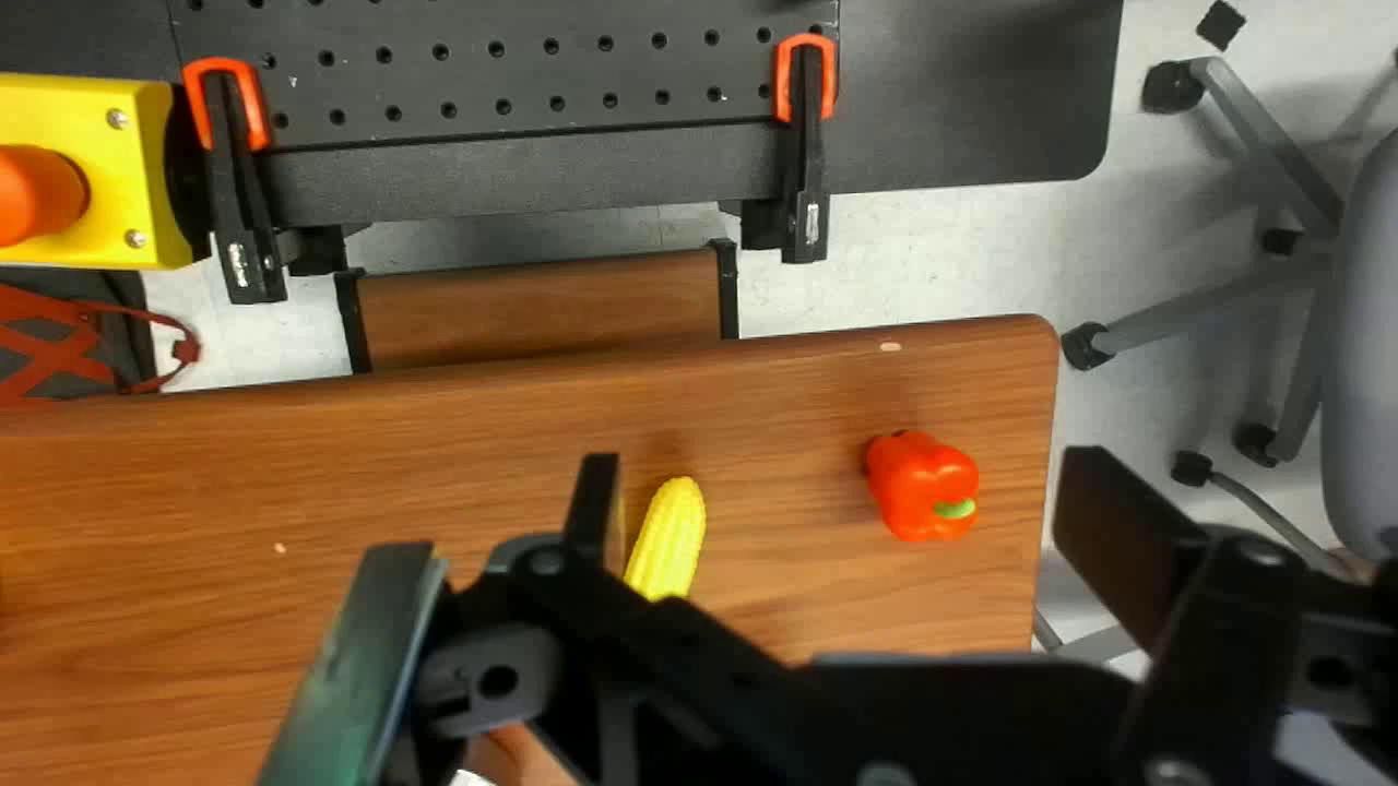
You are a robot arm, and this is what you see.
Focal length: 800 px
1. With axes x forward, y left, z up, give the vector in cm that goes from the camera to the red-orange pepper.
(38.2, -10.5, -4.2)
